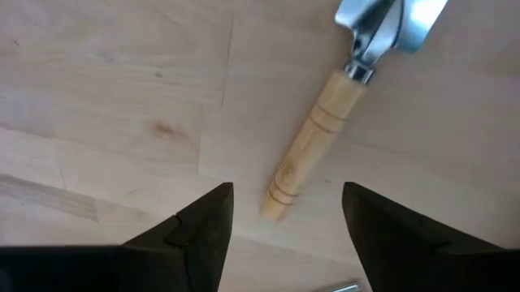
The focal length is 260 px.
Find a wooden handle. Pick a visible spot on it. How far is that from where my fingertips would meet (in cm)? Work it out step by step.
Where the fingertips would meet: at (286, 192), depth: about 10.9 cm
Wooden handle: at (342, 92), depth: about 12.3 cm
Forward = object depth - fingertip depth = 12.3 - 10.9 = 1.4 cm
Right of the fingertips: about 2.8 cm
Down from the fingertips: about -4.5 cm
Distance = sqrt(forward^2 + right^2 + down^2) = sqrt(1.4^2 + 2.8^2 + (-4.5)^2) = 5.5 cm
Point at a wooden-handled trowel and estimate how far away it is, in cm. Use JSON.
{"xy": [391, 23], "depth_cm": 10.8}
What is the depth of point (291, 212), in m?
0.18
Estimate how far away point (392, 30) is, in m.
0.11
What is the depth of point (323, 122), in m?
0.13
